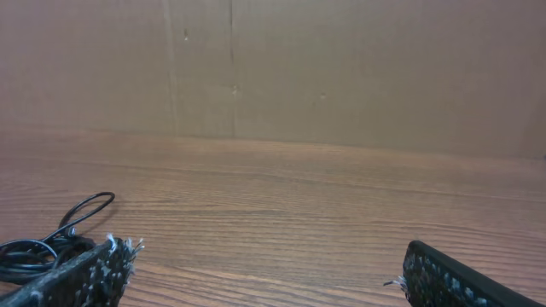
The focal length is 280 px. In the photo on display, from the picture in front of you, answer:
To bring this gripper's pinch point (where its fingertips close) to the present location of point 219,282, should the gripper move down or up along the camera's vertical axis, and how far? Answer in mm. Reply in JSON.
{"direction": "down", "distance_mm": 105}

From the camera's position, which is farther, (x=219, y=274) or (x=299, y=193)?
(x=299, y=193)

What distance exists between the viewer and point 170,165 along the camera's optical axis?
0.532 metres

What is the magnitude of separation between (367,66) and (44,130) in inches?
30.86

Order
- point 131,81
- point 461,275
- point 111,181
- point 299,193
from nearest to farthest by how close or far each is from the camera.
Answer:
1. point 461,275
2. point 299,193
3. point 111,181
4. point 131,81

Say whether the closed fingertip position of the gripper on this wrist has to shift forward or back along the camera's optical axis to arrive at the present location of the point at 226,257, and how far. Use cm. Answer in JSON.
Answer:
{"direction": "forward", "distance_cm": 23.0}

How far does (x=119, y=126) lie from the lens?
68.1 cm

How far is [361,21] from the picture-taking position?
516mm

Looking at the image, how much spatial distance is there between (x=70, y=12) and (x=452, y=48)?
77.6 centimetres

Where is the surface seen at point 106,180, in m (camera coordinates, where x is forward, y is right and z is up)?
(0.479, -0.286, -0.049)

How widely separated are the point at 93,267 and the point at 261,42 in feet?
1.786

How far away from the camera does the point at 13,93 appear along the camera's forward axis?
0.685 m

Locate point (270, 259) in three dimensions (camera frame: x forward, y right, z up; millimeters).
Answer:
(324, -1, -126)

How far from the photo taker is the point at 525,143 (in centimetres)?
56.5

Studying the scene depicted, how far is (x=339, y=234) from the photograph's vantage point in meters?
0.363

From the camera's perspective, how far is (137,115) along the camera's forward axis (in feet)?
2.170

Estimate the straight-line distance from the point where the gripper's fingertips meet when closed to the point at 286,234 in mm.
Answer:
276

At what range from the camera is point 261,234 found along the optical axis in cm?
36.2

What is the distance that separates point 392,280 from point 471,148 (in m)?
0.438

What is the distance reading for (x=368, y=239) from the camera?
1.160 ft

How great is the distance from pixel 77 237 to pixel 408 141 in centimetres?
60.4

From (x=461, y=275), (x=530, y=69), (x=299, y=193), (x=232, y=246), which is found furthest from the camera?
(x=530, y=69)

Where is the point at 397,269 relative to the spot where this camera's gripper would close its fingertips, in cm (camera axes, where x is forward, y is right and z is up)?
(21.6, 14.4, -9.8)

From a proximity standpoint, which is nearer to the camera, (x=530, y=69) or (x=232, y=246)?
(x=232, y=246)

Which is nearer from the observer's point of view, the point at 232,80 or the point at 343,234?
the point at 343,234

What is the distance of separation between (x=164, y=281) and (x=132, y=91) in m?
0.488

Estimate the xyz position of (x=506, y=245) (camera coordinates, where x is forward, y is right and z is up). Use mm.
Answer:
(345, 297, -117)
